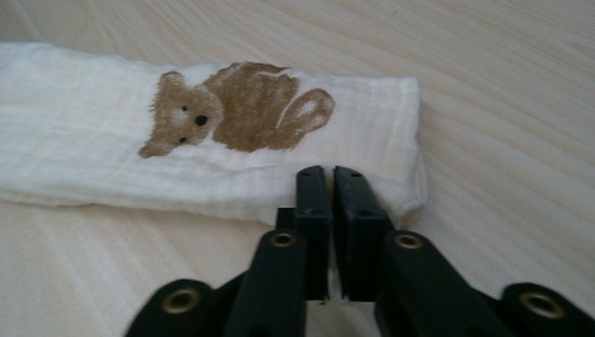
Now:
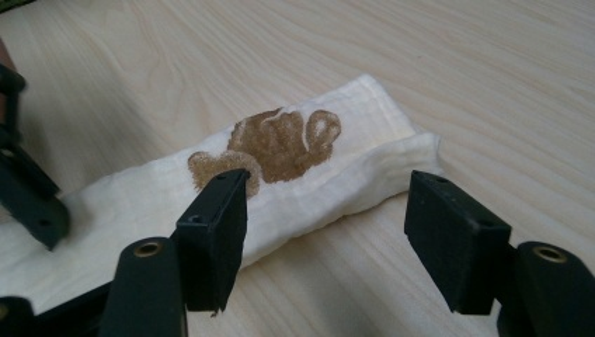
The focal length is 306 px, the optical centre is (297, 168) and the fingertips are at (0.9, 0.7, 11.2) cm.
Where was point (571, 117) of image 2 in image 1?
[571, 78]
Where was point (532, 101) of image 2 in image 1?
[526, 61]
